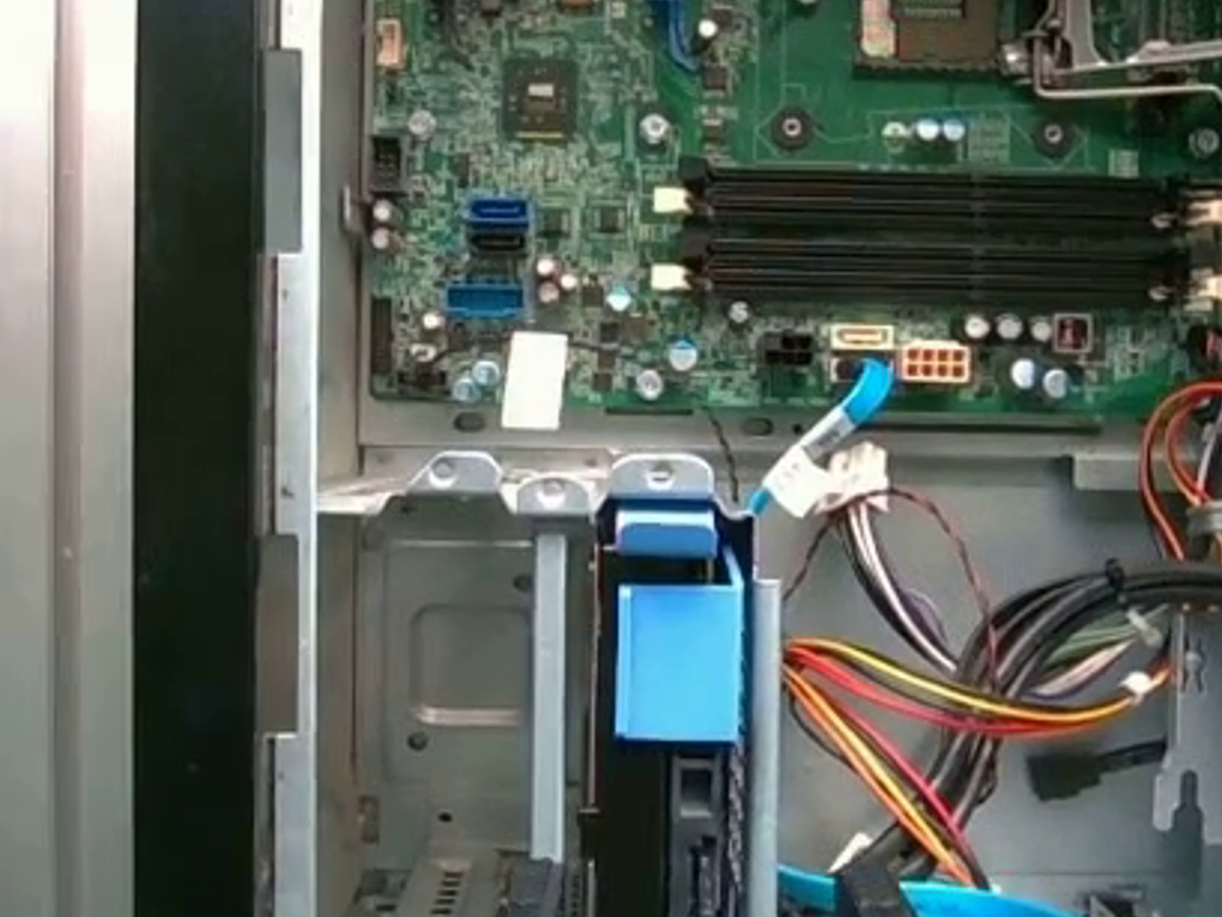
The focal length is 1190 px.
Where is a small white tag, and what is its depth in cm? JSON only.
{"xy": [536, 377], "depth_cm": 27.6}
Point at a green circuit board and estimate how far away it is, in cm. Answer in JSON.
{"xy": [853, 88], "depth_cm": 33.2}
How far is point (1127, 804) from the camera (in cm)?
35.4
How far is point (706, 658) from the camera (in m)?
0.197
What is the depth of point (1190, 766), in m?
0.297
